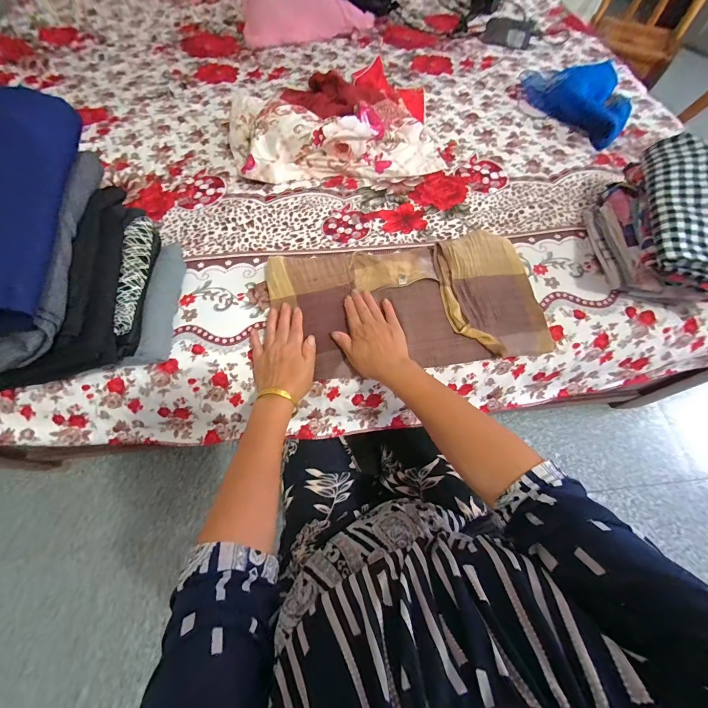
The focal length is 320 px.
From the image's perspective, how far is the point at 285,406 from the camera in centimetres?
42.1

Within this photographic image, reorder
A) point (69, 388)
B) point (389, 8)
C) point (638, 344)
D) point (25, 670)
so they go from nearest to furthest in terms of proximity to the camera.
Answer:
point (69, 388), point (638, 344), point (25, 670), point (389, 8)

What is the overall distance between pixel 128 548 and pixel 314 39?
141.4 cm

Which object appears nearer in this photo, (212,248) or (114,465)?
(212,248)

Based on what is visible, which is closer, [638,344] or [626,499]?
[638,344]

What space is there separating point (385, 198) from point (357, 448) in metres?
0.487

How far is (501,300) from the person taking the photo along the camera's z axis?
49.5 cm

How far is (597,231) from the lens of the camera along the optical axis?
0.556 meters

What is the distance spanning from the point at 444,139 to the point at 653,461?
983mm

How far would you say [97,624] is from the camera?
2.375 ft

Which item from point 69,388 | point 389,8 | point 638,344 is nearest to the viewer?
point 69,388

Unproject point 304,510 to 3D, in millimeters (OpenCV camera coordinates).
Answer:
(-73, 230, 468)

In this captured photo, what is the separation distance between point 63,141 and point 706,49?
8.678ft

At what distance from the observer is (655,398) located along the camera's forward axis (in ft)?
2.810

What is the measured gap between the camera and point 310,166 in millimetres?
631

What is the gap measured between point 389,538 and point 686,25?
1.888 m

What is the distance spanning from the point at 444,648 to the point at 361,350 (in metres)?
0.312

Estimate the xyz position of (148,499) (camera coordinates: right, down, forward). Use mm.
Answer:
(-538, 379, 835)

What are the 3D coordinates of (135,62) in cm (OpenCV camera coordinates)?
(-55.4, -74.0, 81.1)

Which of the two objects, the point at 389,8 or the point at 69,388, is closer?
the point at 69,388

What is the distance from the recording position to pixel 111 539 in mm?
791

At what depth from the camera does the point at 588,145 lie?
0.680 metres

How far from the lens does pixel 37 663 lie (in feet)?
2.292
